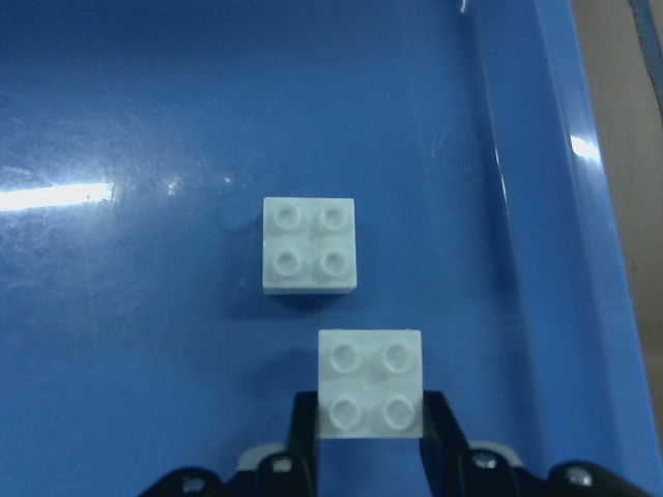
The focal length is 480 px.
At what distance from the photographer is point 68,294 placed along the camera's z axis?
170 mm

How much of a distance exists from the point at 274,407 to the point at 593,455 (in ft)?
0.353

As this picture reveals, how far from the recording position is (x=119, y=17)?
195 millimetres

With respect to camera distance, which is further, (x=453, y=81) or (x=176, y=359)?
(x=453, y=81)

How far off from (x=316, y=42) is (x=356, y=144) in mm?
48

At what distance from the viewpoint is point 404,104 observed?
0.657 feet

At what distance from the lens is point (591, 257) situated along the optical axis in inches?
6.32

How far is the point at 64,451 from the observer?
0.160 m

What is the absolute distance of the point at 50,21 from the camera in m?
0.191

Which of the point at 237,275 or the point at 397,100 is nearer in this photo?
the point at 237,275

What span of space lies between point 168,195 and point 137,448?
0.296 ft

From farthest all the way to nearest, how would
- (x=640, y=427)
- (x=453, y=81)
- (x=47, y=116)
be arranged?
(x=453, y=81)
(x=47, y=116)
(x=640, y=427)

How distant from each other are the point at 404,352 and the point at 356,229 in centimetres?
5.8

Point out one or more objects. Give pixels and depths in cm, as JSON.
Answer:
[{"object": "loose block", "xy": [308, 246], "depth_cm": 16.3}]

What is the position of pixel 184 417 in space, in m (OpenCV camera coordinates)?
(-0.051, 0.058, 0.166)

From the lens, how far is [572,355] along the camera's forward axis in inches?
6.52

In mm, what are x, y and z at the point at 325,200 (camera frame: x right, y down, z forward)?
(-3, -17, 168)

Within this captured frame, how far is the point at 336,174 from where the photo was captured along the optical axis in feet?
0.627
